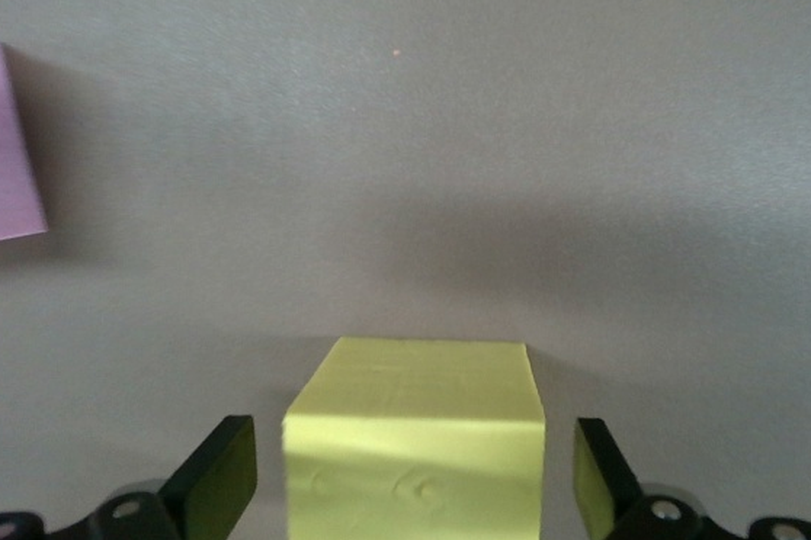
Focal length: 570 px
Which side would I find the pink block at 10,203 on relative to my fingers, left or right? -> left
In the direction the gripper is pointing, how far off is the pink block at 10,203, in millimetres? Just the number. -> 16
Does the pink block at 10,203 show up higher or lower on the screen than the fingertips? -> higher
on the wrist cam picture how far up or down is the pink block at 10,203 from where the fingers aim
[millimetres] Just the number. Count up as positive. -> +72
